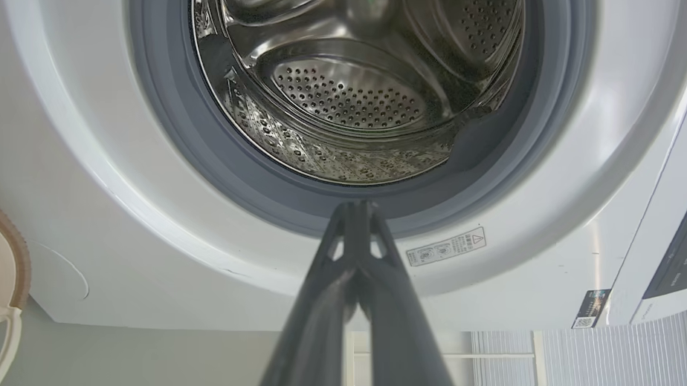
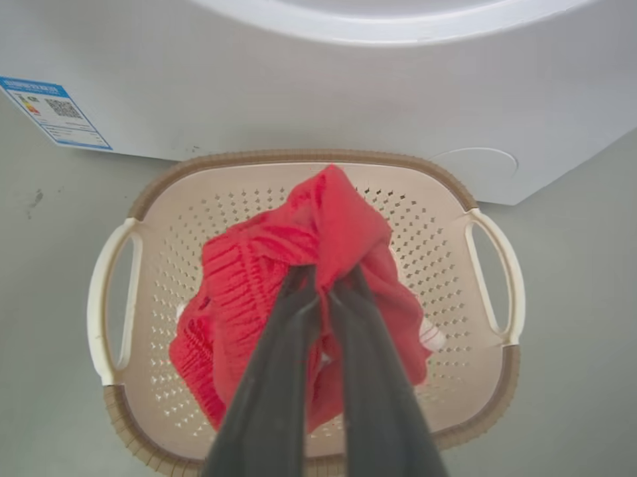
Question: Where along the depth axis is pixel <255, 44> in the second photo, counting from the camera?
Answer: 24.1 centimetres

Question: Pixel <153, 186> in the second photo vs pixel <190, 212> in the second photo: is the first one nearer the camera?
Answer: yes

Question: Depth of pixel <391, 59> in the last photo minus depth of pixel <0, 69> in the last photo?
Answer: -4.6 centimetres

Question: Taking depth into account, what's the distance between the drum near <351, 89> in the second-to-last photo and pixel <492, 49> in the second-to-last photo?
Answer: 25.6 centimetres

